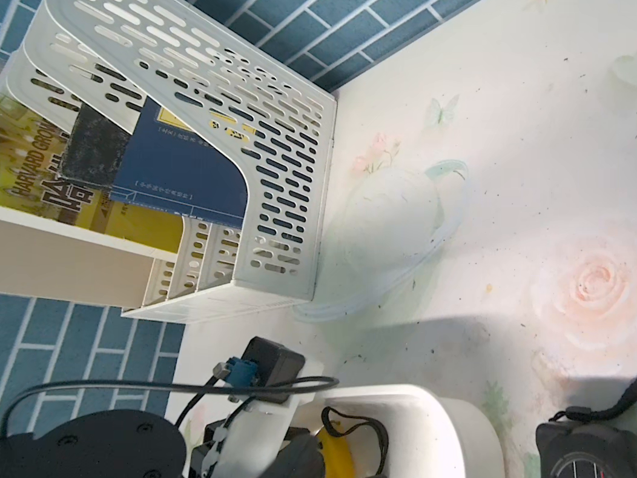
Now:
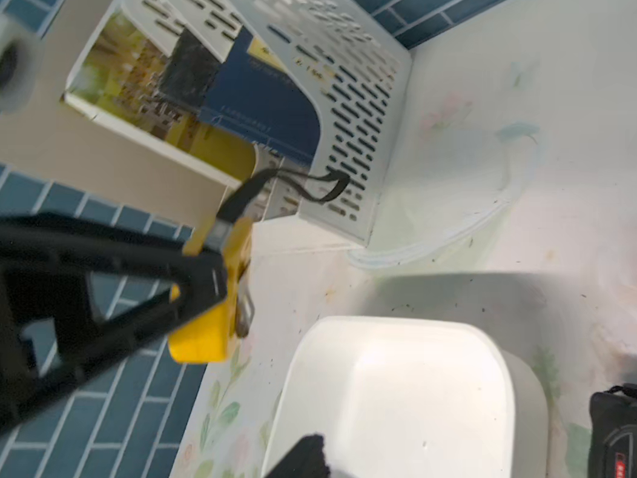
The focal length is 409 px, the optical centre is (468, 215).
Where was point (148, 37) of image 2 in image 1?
[43, 116]
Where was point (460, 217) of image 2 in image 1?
[401, 259]
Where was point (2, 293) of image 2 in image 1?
moved
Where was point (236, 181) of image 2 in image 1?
[163, 252]
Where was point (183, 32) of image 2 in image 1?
[82, 106]
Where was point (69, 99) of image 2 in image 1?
out of view
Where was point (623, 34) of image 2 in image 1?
[530, 66]
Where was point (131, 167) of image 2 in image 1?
[39, 256]
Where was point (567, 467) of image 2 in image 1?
out of view
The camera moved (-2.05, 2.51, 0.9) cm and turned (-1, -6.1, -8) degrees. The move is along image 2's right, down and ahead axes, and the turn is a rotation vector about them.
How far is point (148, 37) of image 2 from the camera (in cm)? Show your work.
In image 1: (43, 116)
Lens distortion: small, but non-square pixels can throw off triangulation
Depth ≈ 45.1 cm
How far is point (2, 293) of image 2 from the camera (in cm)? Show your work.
In image 1: it moved, so can't triangulate
Depth ≈ 10.5 cm
